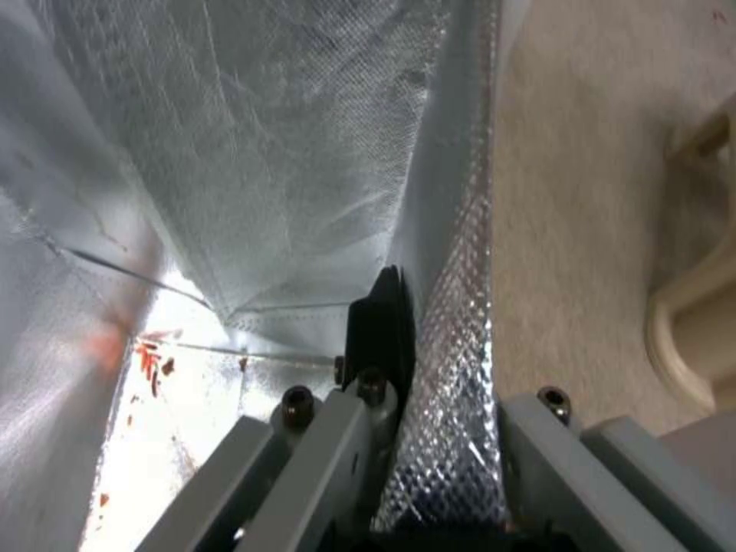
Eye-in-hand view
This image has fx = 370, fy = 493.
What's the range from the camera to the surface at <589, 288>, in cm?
41.8
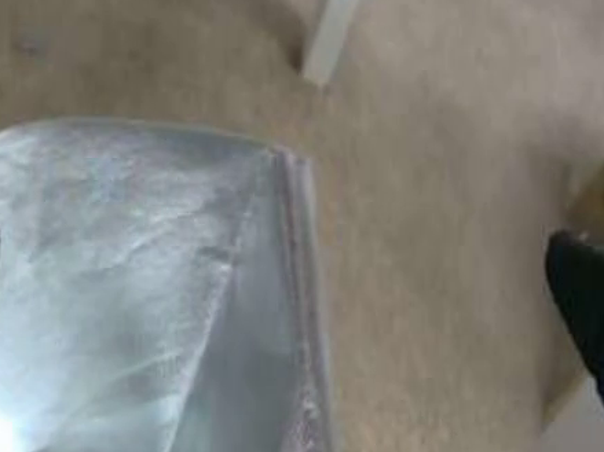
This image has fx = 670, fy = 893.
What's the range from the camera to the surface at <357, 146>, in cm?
70.4
